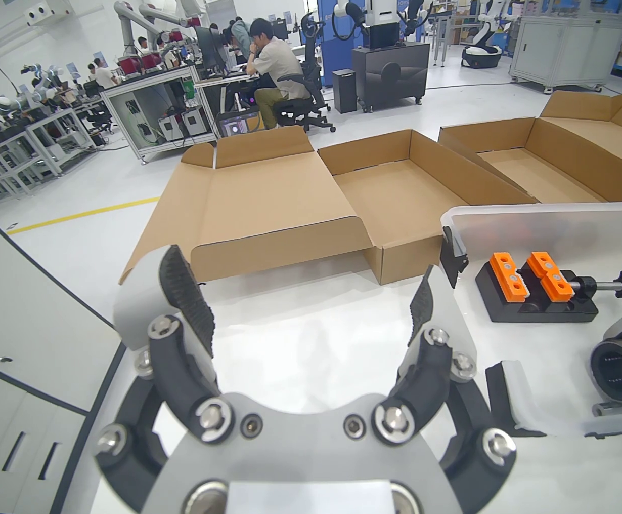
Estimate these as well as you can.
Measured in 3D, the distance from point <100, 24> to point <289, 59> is 493 cm.
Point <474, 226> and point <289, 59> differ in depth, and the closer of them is point <474, 226>.
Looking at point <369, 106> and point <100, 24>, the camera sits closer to point <369, 106>.
